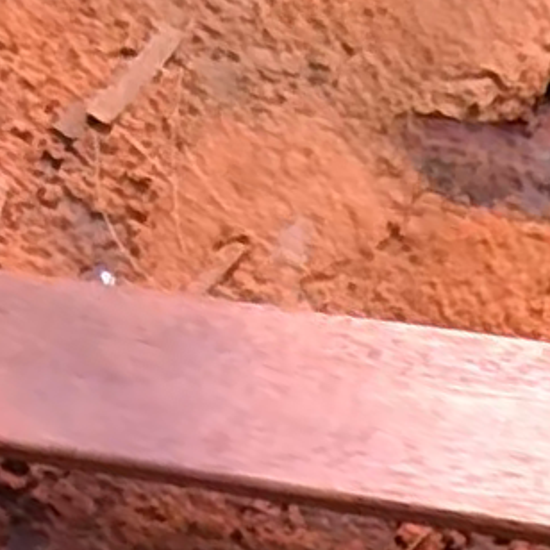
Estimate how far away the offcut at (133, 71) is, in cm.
71.5
